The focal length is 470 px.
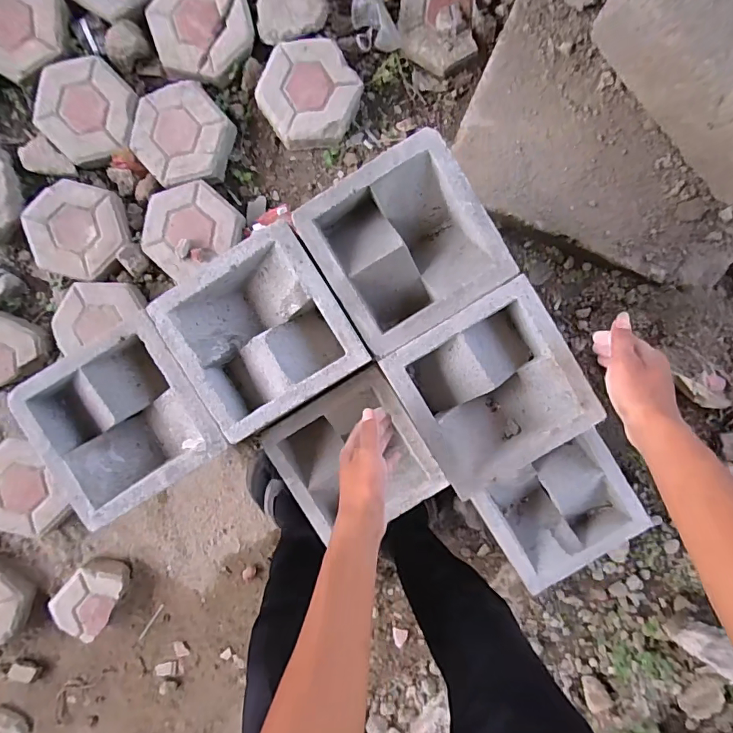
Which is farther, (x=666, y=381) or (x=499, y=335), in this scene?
(x=499, y=335)

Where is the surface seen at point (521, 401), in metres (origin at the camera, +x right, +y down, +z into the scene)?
(0.198, 0.045, 0.600)

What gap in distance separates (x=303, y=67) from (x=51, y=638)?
1373mm

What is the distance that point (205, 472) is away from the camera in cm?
104.4

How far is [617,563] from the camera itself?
104.1 centimetres

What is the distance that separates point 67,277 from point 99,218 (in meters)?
0.14

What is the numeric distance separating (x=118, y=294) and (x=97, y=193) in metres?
0.22

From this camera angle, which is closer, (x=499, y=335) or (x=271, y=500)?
(x=499, y=335)

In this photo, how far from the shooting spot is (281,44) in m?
0.98

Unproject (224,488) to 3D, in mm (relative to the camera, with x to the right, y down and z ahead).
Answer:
(-324, 279, 1057)

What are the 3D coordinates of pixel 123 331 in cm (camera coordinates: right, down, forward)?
(-29.1, -4.1, 55.8)

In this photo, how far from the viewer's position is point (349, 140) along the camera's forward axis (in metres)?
1.03

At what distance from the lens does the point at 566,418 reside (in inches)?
22.00

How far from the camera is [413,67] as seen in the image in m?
1.03

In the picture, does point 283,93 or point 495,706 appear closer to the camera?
point 495,706

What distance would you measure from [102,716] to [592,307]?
146.2 centimetres

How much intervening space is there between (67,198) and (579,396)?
106.8 centimetres

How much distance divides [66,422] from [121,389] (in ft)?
0.32

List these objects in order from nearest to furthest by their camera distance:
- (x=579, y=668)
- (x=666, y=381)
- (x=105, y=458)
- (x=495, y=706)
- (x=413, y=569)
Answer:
1. (x=666, y=381)
2. (x=495, y=706)
3. (x=105, y=458)
4. (x=413, y=569)
5. (x=579, y=668)

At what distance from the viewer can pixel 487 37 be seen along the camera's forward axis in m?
0.99

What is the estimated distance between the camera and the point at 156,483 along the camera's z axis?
0.56 m

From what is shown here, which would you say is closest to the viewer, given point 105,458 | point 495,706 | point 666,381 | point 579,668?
point 666,381

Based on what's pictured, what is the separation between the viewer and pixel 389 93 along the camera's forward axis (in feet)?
3.39
